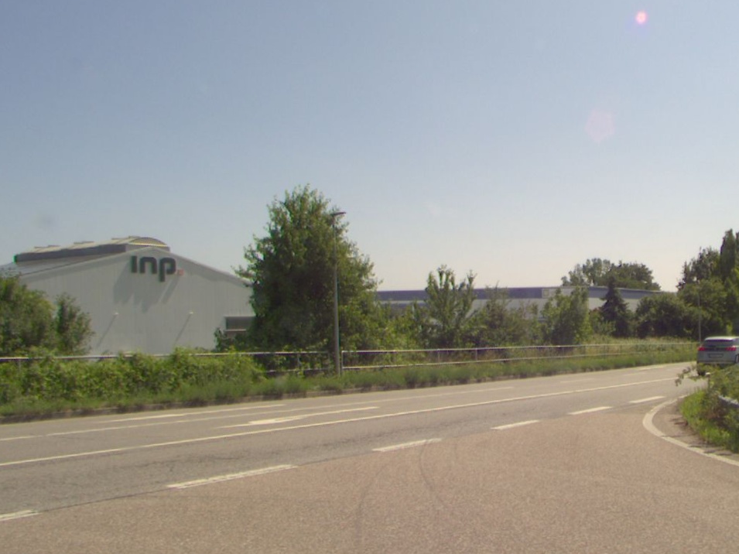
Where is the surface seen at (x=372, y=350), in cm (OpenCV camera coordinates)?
(19, 290, 3184)

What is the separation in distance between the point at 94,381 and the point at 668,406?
14763 mm

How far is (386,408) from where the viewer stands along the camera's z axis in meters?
17.6

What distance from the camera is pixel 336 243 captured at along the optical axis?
29.0 m

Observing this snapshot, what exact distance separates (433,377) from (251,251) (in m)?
7.81

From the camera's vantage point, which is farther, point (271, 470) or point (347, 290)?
point (347, 290)

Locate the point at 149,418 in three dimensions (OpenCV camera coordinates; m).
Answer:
(-4.52, 2.88, 16.99)

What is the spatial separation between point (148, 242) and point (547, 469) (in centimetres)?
5571

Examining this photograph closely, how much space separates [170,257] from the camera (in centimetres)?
6152

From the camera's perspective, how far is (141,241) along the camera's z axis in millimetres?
60697

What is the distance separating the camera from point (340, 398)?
2160cm

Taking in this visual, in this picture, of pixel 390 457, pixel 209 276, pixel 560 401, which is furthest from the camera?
pixel 209 276

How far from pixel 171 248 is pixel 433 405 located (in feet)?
156

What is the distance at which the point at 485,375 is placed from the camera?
30619mm

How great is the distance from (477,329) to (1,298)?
20.7m

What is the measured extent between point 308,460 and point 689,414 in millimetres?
7085

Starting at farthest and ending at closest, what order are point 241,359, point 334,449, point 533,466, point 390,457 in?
point 241,359, point 334,449, point 390,457, point 533,466

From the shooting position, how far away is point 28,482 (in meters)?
8.88

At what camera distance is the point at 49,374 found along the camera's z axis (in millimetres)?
21108

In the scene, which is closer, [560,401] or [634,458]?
[634,458]

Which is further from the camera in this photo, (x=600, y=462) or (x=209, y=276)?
(x=209, y=276)

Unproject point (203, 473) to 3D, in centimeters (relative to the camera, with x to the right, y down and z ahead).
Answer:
(-185, 217, 904)

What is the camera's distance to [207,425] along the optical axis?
1455 cm
